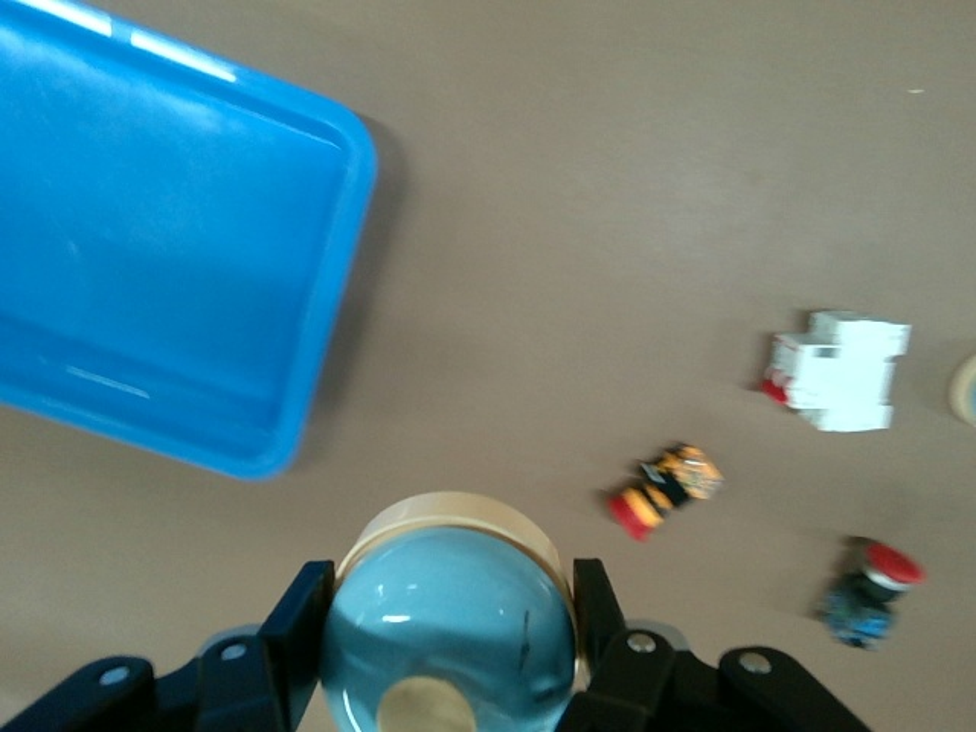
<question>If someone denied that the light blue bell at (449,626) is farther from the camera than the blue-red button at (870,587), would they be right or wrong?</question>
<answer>right</answer>
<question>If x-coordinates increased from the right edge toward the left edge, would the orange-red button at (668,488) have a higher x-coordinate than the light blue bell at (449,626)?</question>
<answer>no</answer>
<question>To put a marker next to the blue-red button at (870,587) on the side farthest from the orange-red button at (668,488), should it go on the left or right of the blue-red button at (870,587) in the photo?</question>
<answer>right</answer>
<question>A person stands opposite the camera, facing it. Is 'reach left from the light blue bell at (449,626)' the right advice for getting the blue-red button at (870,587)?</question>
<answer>yes</answer>
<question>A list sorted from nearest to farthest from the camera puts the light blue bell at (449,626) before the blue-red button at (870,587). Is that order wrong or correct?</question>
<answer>correct</answer>
